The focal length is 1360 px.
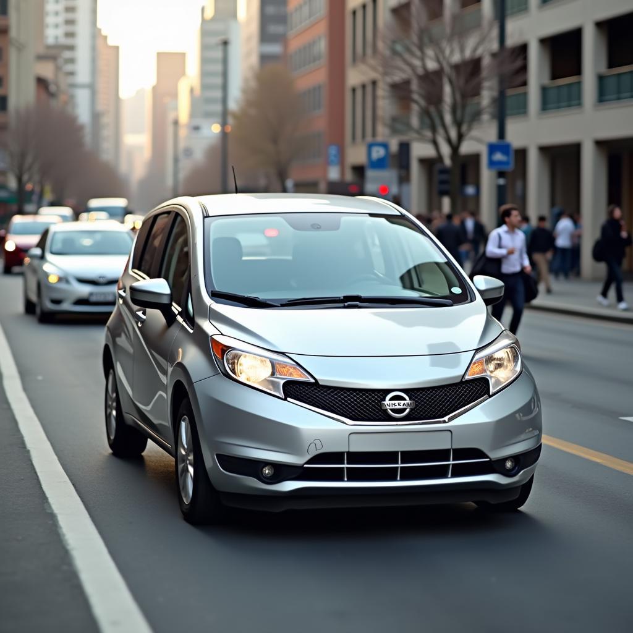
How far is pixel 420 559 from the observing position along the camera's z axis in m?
5.82

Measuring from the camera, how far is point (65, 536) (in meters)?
6.24

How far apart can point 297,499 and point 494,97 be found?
117 ft

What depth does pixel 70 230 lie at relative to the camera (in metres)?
22.1

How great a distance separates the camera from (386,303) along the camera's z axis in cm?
682

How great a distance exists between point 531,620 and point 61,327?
52.7 feet

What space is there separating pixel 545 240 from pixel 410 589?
999 inches

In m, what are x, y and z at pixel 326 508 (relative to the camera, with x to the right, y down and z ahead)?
(0.05, 0.94, 6.70)

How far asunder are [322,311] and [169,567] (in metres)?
1.52

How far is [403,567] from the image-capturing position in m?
5.67

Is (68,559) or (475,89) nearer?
(68,559)

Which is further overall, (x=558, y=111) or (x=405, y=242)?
(x=558, y=111)

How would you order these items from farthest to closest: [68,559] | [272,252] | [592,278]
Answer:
[592,278]
[272,252]
[68,559]

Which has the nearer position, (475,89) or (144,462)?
(144,462)

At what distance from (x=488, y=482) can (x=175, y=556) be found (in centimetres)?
145

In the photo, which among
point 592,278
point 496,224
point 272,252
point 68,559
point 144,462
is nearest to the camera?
point 68,559

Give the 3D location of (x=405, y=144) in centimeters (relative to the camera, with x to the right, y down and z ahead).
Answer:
(214, -412, 3269)

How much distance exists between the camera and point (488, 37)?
39.4 meters

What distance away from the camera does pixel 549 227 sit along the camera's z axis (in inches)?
1633

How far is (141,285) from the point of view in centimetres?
716

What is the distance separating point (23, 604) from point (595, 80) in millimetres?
33460

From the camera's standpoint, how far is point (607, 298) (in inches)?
1091

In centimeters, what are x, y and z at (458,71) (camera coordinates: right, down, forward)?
(422, -729, 4059)
